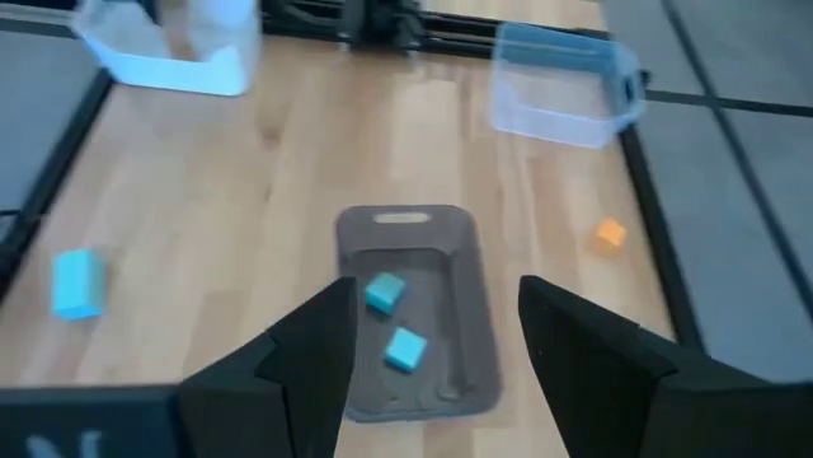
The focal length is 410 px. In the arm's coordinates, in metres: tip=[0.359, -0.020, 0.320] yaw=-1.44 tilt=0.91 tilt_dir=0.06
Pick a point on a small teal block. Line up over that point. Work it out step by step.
Small teal block: pixel (78, 288)
Where the gripper would land: (385, 422)
Error right in the image ≈ -0.305 m
Error up in the image ≈ 0.112 m
Image right, in the arm's axes = (cos(yaw), sin(yaw)) = (cos(-1.44), sin(-1.44)) = (0.130, -0.991)
Image up, in the arm's axes = (-sin(yaw), cos(yaw)) = (0.991, 0.130)
Move = error right × image right + error up × image up = -0.305 × (0.130, -0.991) + 0.112 × (0.991, 0.130) = (0.071, 0.317) m
Target = tip + move = (0.359, -0.020) + (0.071, 0.317) = (0.430, 0.297) m
Distance to move = √(0.071² + 0.317²) = 0.325 m
Lined up already (within 0.02 m)? 0.325 ≥ 0.02, so no
